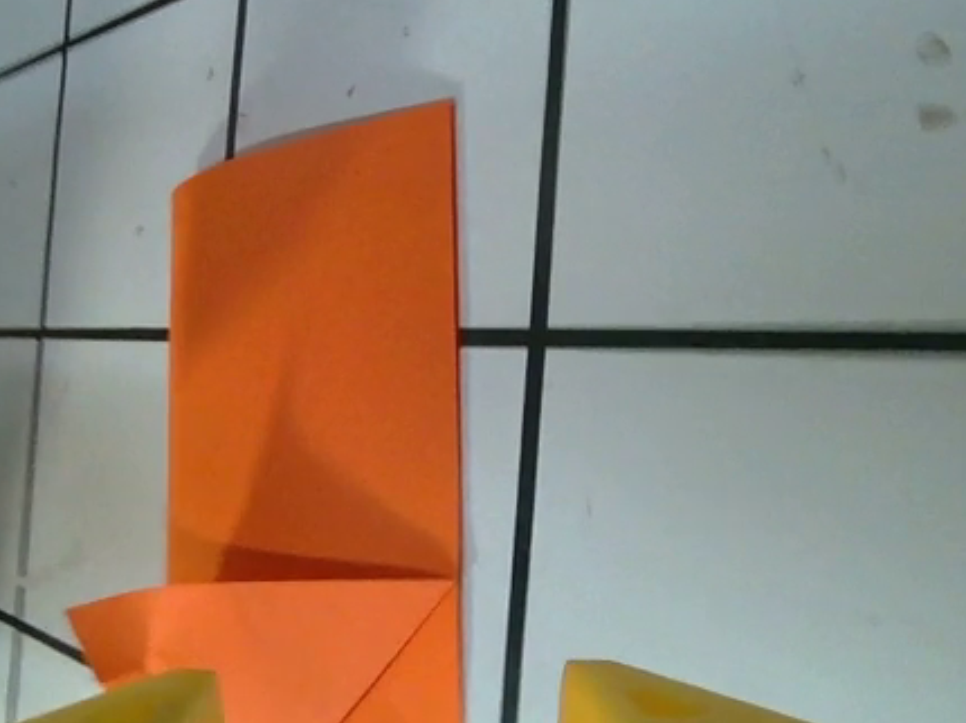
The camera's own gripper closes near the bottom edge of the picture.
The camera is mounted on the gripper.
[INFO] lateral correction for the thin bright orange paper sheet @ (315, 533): left
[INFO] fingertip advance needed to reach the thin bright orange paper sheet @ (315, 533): 3.9 in
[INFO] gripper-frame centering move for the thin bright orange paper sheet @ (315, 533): left: 0.6 in; down: 1.9 in
